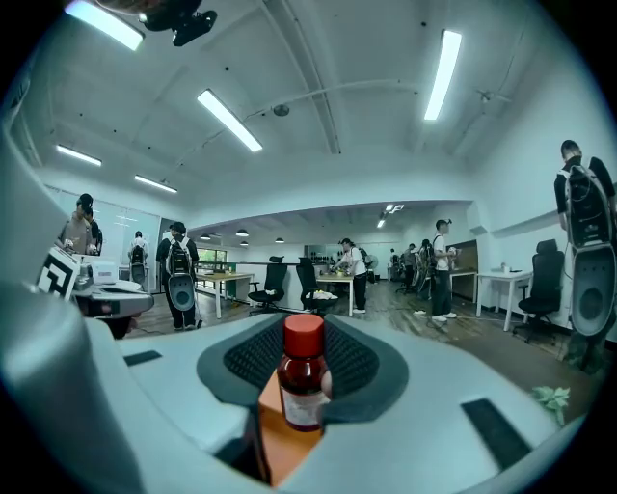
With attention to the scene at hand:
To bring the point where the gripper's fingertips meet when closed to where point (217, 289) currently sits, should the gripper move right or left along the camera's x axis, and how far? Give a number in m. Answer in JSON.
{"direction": "left", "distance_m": 1.561}

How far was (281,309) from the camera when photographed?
2792mm

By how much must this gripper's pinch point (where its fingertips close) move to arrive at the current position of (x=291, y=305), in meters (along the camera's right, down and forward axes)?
(-0.318, 1.157, 2.679)

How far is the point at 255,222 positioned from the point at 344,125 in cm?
466.4

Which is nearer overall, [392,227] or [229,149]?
[229,149]

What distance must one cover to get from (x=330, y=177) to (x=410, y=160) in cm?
171.8

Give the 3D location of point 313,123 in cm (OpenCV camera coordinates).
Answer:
(11.1, -227.2, 224.9)

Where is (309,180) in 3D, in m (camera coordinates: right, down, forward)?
(0.046, -1.403, 3.035)

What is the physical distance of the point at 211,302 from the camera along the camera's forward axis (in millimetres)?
3090

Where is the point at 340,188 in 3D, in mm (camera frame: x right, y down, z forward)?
(666, -1140, 2799)

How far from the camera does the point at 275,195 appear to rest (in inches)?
129.45

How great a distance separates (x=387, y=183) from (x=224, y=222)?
165.55 inches

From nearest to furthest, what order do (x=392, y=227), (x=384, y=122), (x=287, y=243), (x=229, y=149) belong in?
(x=384, y=122) → (x=229, y=149) → (x=392, y=227) → (x=287, y=243)

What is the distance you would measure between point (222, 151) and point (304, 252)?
411.8 centimetres

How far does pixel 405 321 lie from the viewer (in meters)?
2.093

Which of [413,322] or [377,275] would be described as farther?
[377,275]

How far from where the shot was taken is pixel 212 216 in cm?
400.1

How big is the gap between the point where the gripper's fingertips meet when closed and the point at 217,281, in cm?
263.8

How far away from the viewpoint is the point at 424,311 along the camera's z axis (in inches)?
94.04

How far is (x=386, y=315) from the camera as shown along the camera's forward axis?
251.3 centimetres

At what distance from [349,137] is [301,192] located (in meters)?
1.519

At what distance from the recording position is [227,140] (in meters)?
2.562

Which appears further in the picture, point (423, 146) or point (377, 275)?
point (377, 275)

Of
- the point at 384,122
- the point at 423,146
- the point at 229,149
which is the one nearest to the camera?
the point at 384,122

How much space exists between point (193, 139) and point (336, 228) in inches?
200.33

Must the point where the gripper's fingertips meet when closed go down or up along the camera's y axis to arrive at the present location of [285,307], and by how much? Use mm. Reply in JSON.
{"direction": "down", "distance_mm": 1217}

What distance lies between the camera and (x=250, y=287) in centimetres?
308.6
